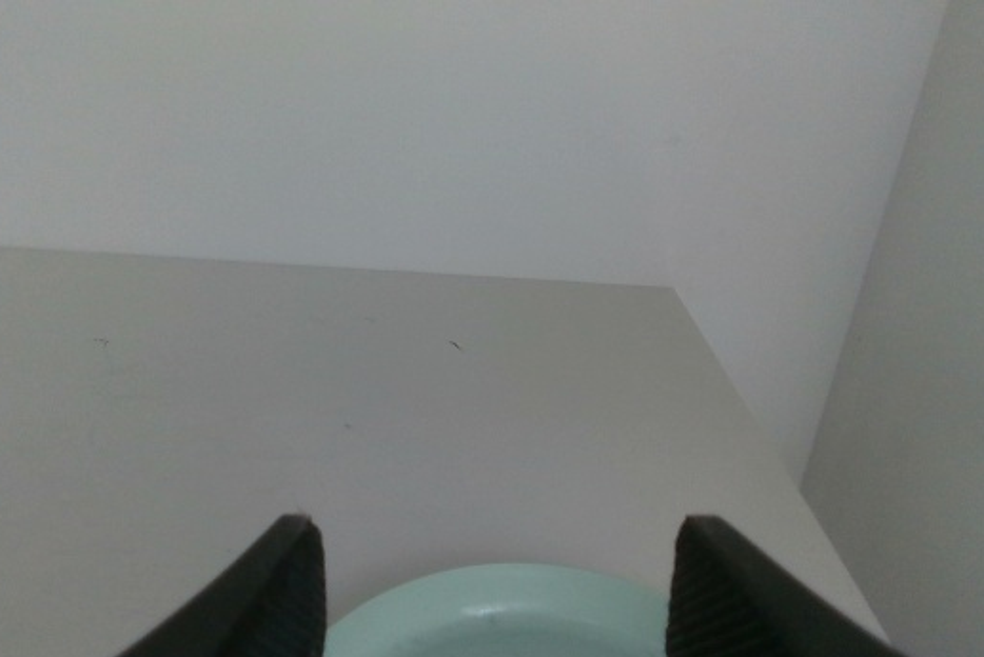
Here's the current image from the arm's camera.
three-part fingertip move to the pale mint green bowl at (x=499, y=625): right: 1 centimetre, down: 14 centimetres and forward: 17 centimetres
